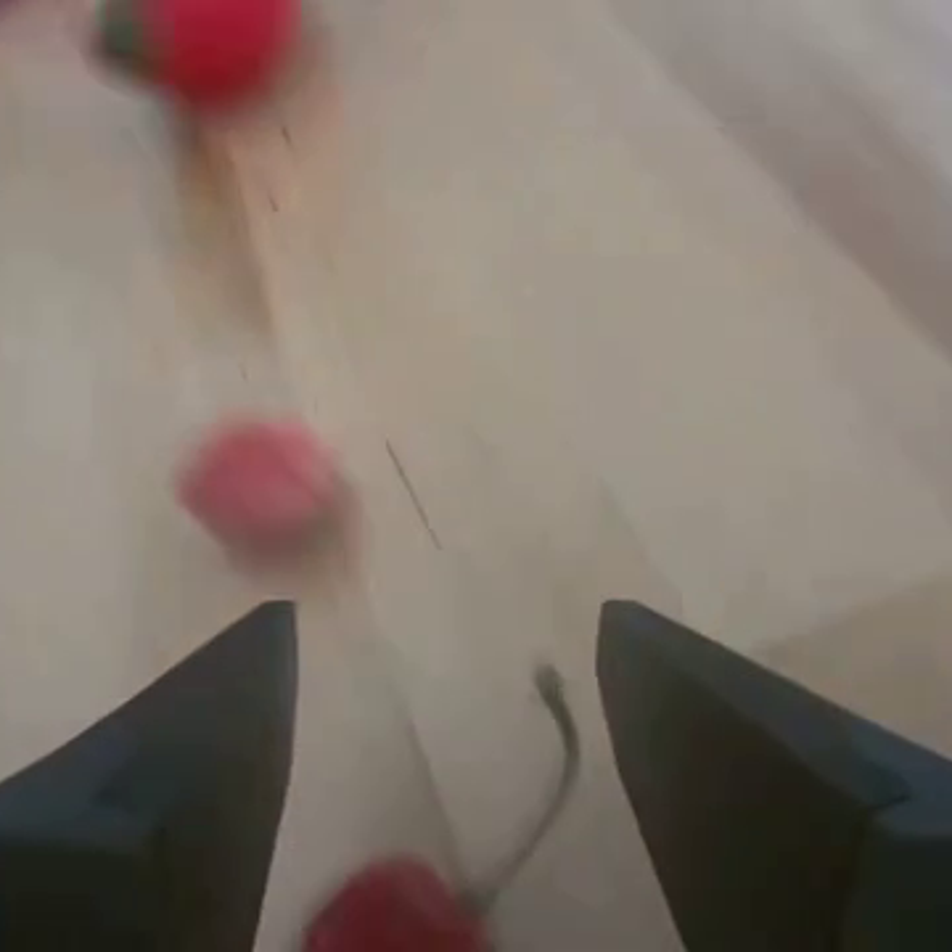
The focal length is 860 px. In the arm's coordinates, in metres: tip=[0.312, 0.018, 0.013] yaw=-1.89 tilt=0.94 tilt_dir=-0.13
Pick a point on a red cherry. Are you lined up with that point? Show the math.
Red cherry: pixel (387, 908)
Where the gripper would land if lowered vertically: (497, 701)
Gap right in the image ~ -0.018 m
Gap up in the image ~ -0.029 m
Image right, in the arm's axes = (cos(yaw), sin(yaw)) = (cos(-1.89), sin(-1.89)) = (-0.314, -0.949)
Image up, in the arm's axes = (-sin(yaw), cos(yaw)) = (0.949, -0.314)
Move = gap right * image right + gap up * image up = -0.018 * (-0.314, -0.949) + (-0.029) * (0.949, -0.314) = (-0.022, 0.026) m
Target = tip + move = (0.312, 0.018) + (-0.022, 0.026) = (0.290, 0.044) m
Distance to move = sqrt((-0.022)**2 + 0.026**2) = 0.034 m
Lined up (within 0.02 m)? 0.034 >= 0.02, so no
